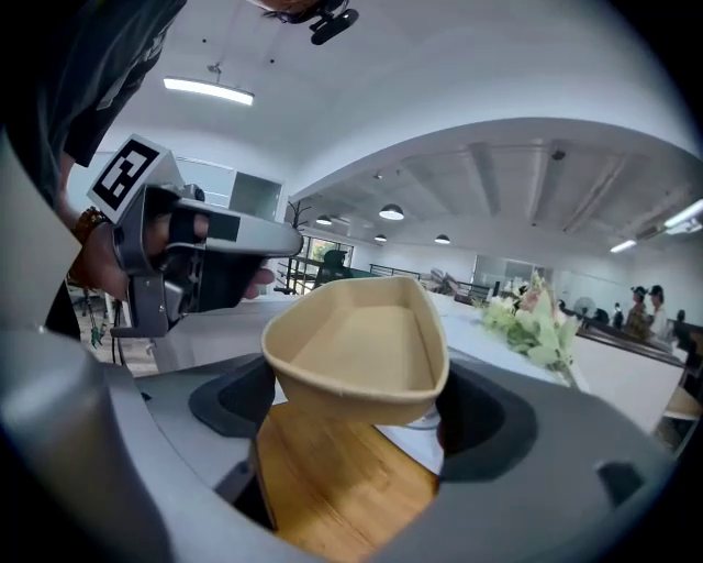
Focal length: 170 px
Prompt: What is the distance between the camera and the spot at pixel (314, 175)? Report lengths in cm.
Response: It's about 222 cm away.

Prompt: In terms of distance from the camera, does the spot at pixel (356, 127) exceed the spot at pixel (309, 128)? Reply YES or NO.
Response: NO

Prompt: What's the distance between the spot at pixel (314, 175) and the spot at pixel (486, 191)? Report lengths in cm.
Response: Estimated: 413 cm.

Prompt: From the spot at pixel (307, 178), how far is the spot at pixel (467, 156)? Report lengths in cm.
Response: That's roughly 306 cm.

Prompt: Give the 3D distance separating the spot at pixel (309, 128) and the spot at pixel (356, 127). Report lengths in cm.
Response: I'd say 153 cm.

